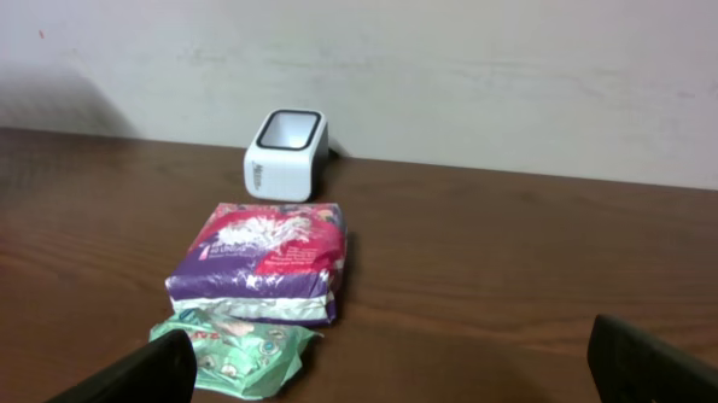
Project the fingertip-to-green packet @ (247, 351) vector onto the approach axis: how long is it? No need to be exact. Use a full sentence. Answer: Depth-wise, along the approach, the green packet @ (247, 351) lies in front of the fingers by 12 centimetres.
Whether the green packet @ (247, 351) is to the gripper's right. Return a boolean. Answer: false
